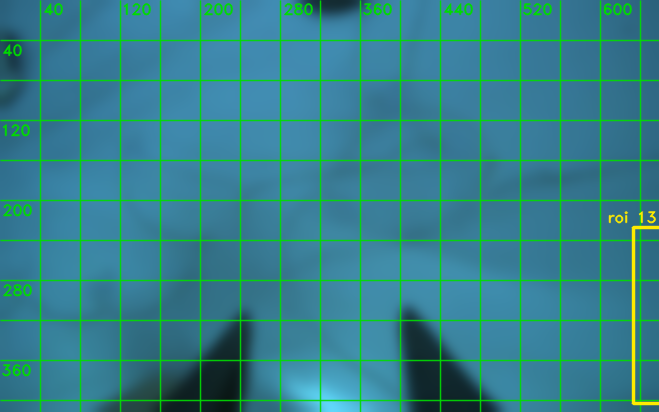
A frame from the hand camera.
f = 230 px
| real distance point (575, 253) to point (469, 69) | 12 centimetres |
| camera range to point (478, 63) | 15 centimetres |
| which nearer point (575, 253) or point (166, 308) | Point (575, 253) |
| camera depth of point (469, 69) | 16 centimetres |
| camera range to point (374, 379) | 15 centimetres |
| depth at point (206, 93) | 23 centimetres |
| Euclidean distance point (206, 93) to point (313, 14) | 12 centimetres |
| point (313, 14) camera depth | 20 centimetres |
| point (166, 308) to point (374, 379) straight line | 19 centimetres |
